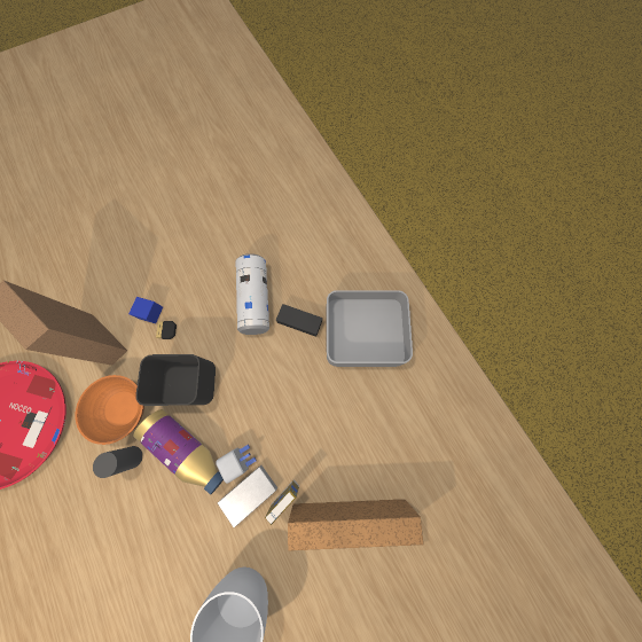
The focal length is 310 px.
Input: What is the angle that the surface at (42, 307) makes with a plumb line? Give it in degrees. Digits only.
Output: 0
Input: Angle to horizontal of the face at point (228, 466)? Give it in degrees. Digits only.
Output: 0
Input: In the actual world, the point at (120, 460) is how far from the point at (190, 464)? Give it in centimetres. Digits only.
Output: 10.0
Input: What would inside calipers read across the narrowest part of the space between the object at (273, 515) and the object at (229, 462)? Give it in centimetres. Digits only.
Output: 6.2
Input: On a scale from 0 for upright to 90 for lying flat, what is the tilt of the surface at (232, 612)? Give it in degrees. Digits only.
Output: 90
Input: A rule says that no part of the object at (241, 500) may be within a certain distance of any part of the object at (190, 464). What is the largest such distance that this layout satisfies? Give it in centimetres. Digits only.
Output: 1.6
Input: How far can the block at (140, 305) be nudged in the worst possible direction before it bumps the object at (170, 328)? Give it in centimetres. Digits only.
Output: 0.7
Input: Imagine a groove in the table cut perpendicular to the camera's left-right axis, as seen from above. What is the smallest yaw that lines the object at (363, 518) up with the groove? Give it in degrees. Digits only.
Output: 88
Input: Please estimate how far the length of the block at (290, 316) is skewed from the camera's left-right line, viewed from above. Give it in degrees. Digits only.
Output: 20
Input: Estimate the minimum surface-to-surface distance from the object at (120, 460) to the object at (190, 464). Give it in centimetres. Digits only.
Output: 2.0
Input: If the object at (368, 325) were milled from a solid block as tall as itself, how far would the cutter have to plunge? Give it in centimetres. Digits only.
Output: 4.0
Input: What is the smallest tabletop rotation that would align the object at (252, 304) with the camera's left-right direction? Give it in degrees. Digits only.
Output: 85
